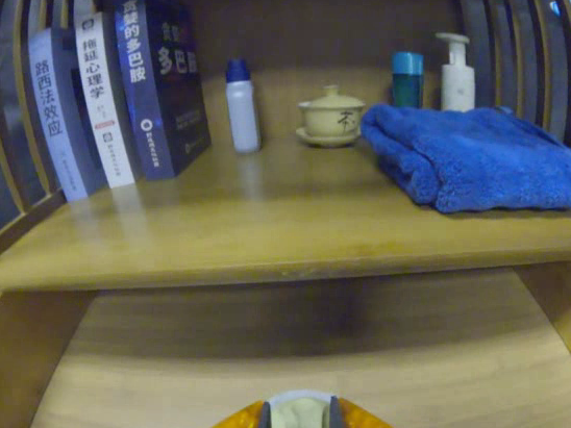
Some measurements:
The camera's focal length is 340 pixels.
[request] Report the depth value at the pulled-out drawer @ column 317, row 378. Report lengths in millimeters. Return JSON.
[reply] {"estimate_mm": 229}
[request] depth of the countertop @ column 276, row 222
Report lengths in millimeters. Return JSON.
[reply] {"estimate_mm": 224}
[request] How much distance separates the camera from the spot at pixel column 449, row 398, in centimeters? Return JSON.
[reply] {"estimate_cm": 19.3}
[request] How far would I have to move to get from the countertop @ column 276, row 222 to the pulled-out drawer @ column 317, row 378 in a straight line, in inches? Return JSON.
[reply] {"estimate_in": 5.5}
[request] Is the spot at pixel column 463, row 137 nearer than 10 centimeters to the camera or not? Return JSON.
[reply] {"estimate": false}
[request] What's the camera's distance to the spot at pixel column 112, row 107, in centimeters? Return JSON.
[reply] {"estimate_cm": 32.1}
